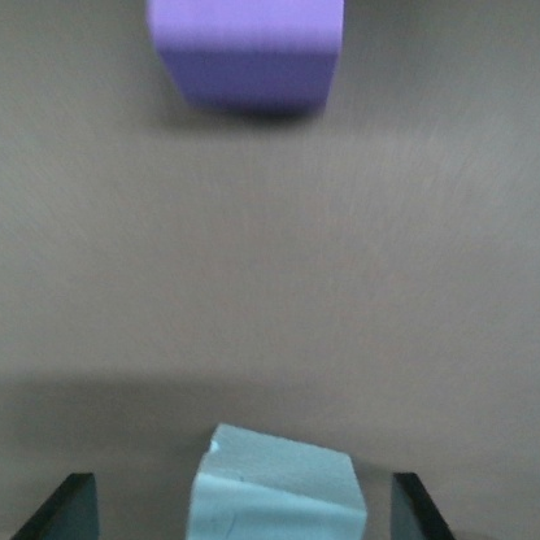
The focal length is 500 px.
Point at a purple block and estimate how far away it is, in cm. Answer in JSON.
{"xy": [244, 46], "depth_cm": 16.3}
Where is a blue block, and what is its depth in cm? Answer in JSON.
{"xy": [270, 531], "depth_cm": 15.5}
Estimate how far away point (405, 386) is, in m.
0.23
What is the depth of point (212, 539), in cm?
15.5
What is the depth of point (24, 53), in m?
0.22
